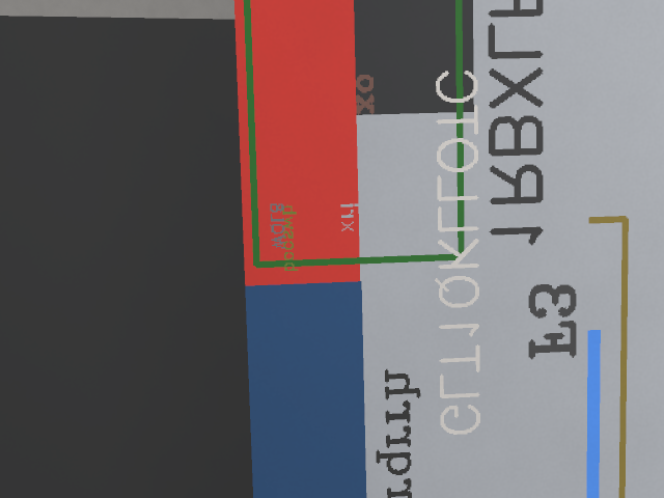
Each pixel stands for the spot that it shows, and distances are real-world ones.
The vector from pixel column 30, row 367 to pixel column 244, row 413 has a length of 6 cm.
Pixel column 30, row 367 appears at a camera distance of 25 cm.
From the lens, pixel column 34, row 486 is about 25 cm away.
